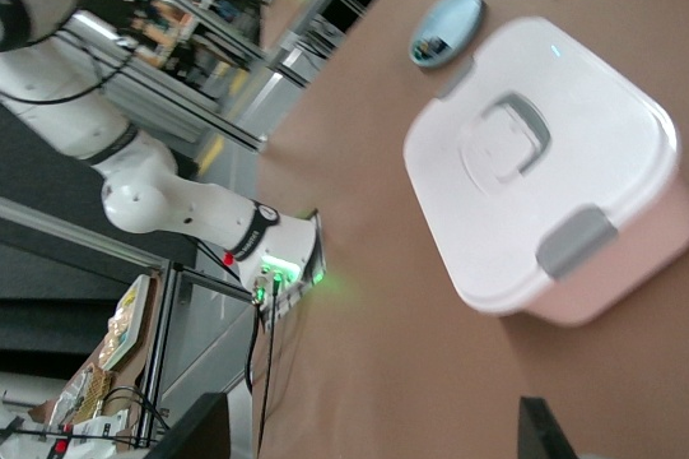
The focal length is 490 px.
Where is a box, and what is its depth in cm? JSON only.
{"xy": [546, 161], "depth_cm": 46.3}
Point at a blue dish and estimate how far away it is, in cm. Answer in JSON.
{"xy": [445, 26], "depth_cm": 101.9}
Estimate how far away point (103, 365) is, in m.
1.695
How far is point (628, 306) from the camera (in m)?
0.503
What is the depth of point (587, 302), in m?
0.490
